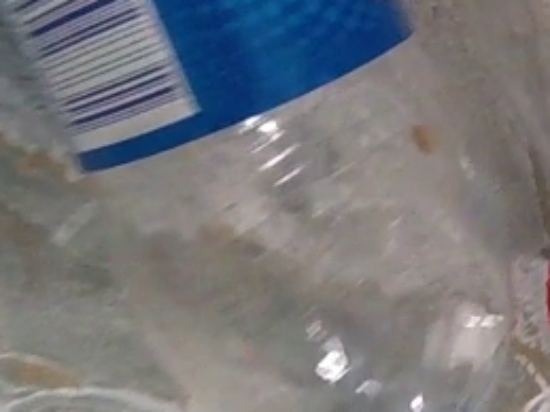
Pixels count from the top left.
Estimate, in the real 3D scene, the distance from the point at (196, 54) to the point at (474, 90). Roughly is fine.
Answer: 10 centimeters.
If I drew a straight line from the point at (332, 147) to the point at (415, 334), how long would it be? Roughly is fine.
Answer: 5 centimeters.
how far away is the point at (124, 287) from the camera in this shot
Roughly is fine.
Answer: 16 centimeters.
